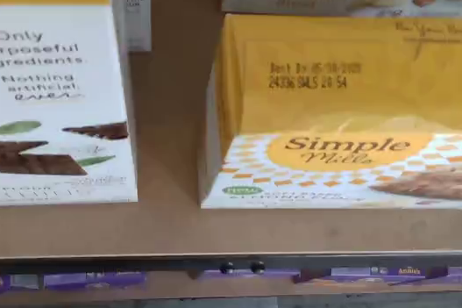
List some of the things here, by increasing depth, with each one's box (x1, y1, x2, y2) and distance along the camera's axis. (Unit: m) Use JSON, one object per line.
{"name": "purple box", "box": [43, 272, 146, 290], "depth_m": 0.722}
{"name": "purple box", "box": [295, 267, 445, 285], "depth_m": 0.766}
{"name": "purple box", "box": [191, 269, 300, 280], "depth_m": 0.769}

